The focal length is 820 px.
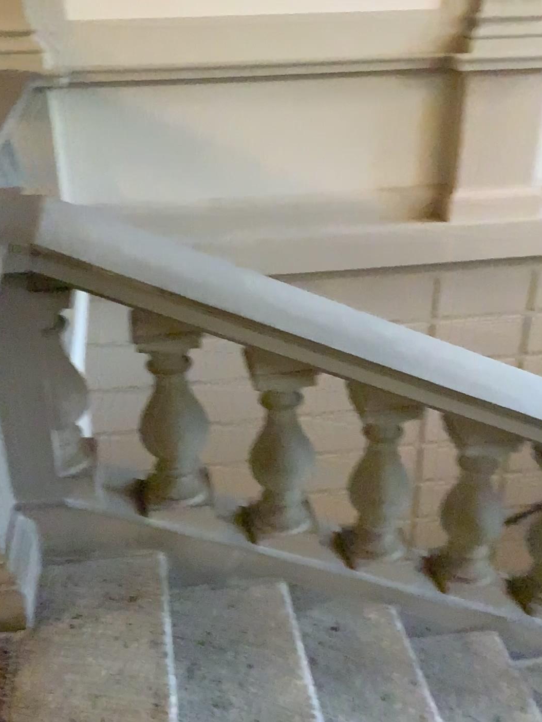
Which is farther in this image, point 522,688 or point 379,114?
point 379,114

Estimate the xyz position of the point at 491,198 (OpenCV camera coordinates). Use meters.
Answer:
(1.27, -0.94, 4.71)

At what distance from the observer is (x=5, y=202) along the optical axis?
1.88m

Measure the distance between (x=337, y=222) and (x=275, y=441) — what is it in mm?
2665

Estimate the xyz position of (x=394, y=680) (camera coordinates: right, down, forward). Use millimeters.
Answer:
(333, 859, 2212)

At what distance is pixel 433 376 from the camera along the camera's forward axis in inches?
82.4

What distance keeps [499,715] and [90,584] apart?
3.88ft

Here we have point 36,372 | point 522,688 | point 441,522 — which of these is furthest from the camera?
point 441,522

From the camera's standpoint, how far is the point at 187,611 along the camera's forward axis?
7.24ft

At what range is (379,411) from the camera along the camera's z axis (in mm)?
2212

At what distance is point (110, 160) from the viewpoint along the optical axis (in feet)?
14.3

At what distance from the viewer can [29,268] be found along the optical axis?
179cm

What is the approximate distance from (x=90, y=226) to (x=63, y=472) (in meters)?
0.64

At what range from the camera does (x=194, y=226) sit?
450cm

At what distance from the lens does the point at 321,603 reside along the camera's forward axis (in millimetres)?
2383

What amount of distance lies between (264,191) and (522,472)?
260 centimetres

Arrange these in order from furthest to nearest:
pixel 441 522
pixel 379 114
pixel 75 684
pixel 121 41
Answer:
pixel 379 114 > pixel 121 41 > pixel 441 522 > pixel 75 684

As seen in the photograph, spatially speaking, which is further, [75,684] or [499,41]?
[499,41]

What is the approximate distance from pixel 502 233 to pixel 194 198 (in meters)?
1.77

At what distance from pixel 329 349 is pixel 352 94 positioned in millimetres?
2858

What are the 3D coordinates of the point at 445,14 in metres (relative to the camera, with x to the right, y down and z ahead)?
(0.92, -1.83, 4.30)

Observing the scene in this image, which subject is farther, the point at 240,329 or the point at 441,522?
the point at 441,522

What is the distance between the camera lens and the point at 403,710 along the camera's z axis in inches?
84.3
